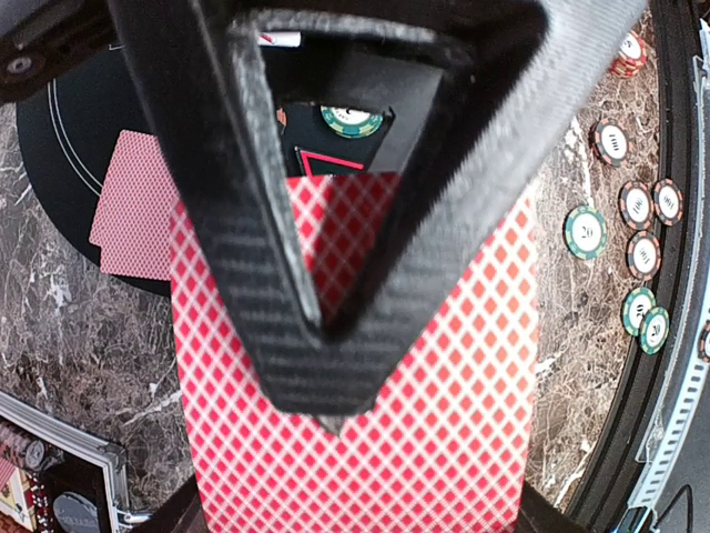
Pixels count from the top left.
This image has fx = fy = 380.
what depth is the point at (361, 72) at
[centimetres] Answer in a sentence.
From the viewpoint of this photo, the point at (361, 72) is 9.9 centimetres away.
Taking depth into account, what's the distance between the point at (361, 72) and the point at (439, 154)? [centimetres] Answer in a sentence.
The vector from the point at (361, 72) to the point at (439, 154) has a length of 6.9 centimetres.
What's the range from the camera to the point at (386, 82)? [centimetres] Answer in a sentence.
From the lens, the point at (386, 82) is about 10.0 centimetres away.
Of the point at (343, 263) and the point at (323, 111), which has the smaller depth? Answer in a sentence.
Comparing how far the point at (343, 263) and the point at (323, 111) are from the camera, the nearer is the point at (343, 263).
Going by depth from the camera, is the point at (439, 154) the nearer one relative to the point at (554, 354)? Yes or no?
yes
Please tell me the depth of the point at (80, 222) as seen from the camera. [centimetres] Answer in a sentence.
Along the camera's viewing axis, the point at (80, 222) is 24.1 centimetres out.
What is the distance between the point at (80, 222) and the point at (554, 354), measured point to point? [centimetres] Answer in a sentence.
Between the point at (80, 222) and the point at (554, 354), the distance is 36.9 centimetres.
